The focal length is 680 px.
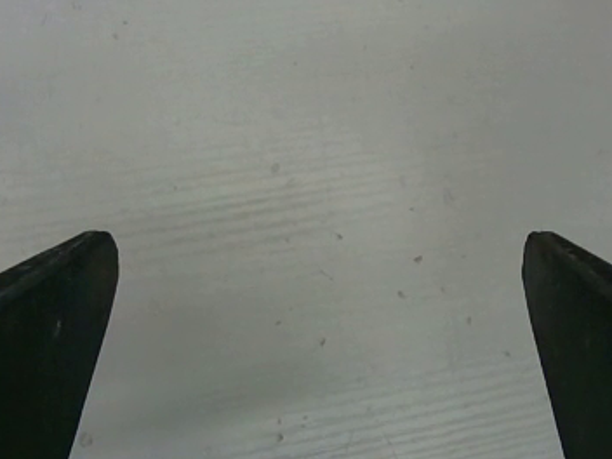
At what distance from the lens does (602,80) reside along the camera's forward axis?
301mm

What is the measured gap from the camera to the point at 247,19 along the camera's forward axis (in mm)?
267

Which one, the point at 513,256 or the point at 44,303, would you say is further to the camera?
the point at 513,256

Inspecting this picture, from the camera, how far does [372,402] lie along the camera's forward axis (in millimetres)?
256

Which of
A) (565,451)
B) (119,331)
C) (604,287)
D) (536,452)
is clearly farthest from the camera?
(536,452)

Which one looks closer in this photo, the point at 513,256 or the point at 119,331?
the point at 119,331

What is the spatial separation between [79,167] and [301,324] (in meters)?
0.10

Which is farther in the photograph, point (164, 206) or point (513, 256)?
point (513, 256)

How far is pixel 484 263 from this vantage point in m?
0.27

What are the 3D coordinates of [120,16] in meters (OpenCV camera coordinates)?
(-0.070, -0.081, 0.255)

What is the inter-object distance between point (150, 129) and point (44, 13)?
0.190 ft

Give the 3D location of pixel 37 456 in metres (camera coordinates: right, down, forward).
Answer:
(-0.045, 0.038, 0.120)

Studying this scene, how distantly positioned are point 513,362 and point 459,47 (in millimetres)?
134

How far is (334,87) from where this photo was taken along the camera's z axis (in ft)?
0.89

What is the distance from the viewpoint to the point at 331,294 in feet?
0.85

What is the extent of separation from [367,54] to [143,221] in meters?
0.11

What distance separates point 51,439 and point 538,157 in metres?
0.23

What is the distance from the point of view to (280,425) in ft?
0.81

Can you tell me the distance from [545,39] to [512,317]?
0.13 m

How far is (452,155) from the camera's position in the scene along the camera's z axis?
0.913ft

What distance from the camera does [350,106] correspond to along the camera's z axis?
0.27 metres

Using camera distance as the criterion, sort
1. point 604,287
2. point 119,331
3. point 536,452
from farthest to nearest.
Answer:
1. point 536,452
2. point 119,331
3. point 604,287

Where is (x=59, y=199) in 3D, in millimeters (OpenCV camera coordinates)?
(-85, -11, 242)
